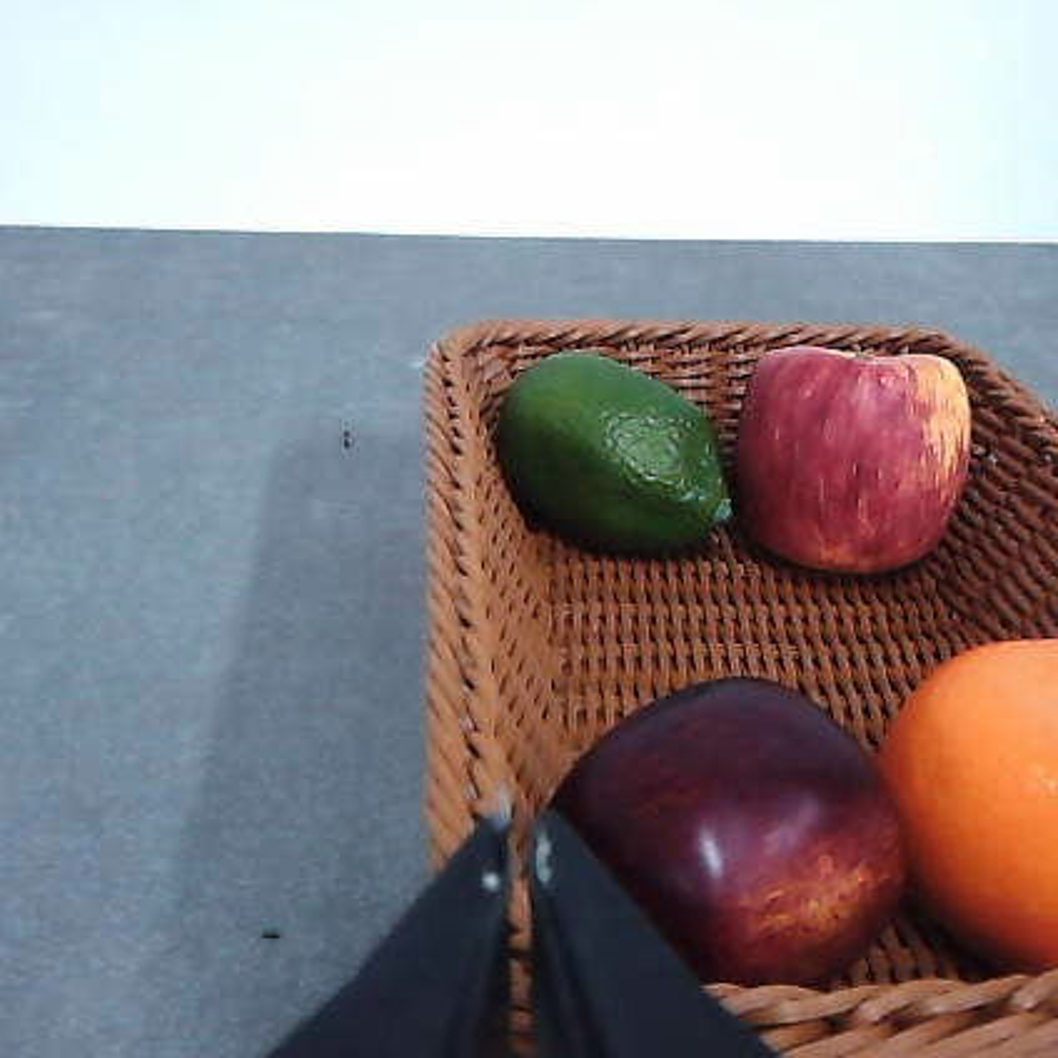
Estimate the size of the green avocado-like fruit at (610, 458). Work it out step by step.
Physical size ≈ 8.0 cm
Opposite edges: (505, 406), (728, 518)
Size in the image = √((728 − 505)² + (518 − 406)²) = 250 px
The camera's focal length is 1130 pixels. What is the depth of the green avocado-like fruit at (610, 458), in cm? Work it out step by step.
Depth = focal length × physical size / size in the image = 1130 × 8.0 / 250 = 36.2 cm
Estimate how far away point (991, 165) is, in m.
0.702
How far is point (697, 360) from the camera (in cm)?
41.0
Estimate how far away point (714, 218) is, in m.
0.705
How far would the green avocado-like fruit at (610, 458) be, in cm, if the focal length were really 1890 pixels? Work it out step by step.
Depth = focal length × physical size / size in the image = 1890 × 8.0 / 250 = 60.5 cm
